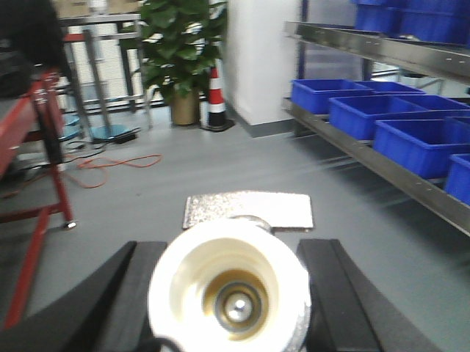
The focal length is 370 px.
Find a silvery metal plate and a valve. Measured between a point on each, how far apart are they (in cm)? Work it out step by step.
Silvery metal plate: at (248, 210), depth ≈ 27.6 cm
Valve: at (229, 290), depth ≈ 11.0 cm
Offset across the image ≈ 1.5 cm
Depth offset = 27.6 − 11.0 = 16.6 cm
Straight-line distance = √(offset across the image² + depth offset²) = √(1.5² + 16.6²) = 16.7 cm
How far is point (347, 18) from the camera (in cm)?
254.9
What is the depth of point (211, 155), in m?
2.55
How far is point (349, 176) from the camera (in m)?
2.25
